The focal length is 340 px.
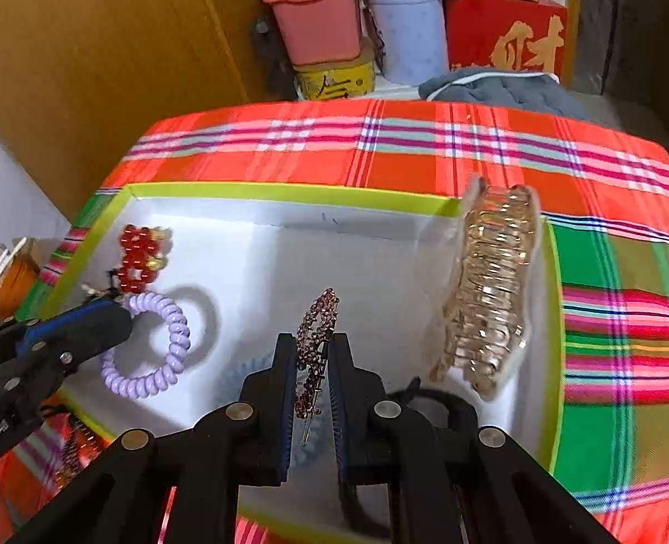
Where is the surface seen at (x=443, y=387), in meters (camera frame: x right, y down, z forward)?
(0.043, 0.045, 0.124)

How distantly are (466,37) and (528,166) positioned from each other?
76.4cm

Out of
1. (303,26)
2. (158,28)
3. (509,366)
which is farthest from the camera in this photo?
(303,26)

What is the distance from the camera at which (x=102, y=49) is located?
44.5 cm

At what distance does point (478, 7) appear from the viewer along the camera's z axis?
0.612m

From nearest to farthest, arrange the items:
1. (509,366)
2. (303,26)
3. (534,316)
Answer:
1. (509,366)
2. (534,316)
3. (303,26)

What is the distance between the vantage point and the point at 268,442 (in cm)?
7.3

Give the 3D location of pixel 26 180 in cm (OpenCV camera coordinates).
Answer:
(-94.5, -27.6, 69.7)

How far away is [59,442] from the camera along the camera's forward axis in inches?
5.33

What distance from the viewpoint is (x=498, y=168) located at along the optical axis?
0.204m

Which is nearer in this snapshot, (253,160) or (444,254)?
(444,254)

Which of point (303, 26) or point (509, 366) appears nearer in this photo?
point (509, 366)

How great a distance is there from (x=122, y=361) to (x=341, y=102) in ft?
0.859

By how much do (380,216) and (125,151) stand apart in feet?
2.532

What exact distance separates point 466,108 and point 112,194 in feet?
1.073

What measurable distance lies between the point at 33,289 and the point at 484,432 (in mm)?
335

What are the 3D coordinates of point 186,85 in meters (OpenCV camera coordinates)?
(-0.284, -0.364, 0.545)

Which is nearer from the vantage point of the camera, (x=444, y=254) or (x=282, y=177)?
(x=444, y=254)

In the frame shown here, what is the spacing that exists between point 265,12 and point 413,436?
85.3cm

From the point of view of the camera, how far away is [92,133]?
0.615 m

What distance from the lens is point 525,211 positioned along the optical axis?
0.376ft

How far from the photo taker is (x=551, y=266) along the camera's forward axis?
12.8 cm

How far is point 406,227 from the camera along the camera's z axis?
0.171 m
